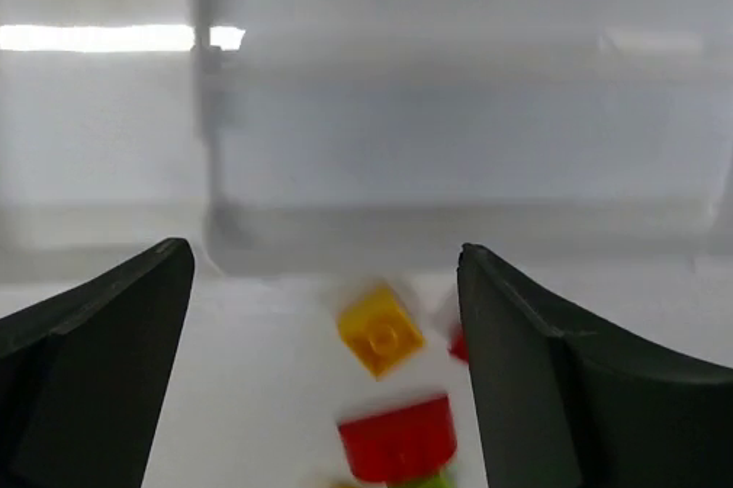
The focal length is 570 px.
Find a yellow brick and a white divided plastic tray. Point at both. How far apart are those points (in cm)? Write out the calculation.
Yellow brick: pixel (378, 330), depth ≈ 27.6 cm
White divided plastic tray: pixel (526, 45), depth ≈ 26.1 cm
Difference across the image ≈ 15.0 cm
Depth difference = 27.6 − 26.1 = 1.5 cm
Straight-line distance = √(difference across the image² + depth difference²) = √(15.0² + 1.5²) = 15.1 cm
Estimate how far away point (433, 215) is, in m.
0.28
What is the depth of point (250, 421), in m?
0.30
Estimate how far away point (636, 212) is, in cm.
29.3
